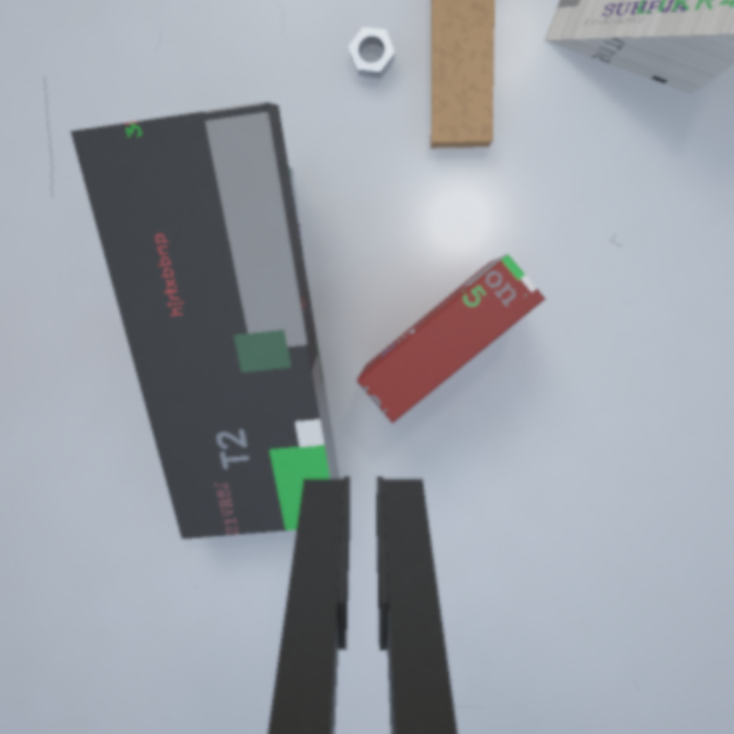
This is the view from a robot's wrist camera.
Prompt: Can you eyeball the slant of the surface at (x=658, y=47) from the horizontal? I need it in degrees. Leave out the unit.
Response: 90

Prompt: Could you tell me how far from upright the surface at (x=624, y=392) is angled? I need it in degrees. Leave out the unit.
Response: 90

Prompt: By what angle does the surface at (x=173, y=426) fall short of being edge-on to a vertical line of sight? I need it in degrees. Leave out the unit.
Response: 75

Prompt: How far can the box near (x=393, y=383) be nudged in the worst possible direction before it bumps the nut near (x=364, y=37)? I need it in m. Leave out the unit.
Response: 0.07

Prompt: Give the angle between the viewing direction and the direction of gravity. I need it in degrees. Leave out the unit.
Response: 8

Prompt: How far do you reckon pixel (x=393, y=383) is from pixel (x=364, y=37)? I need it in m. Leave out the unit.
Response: 0.11

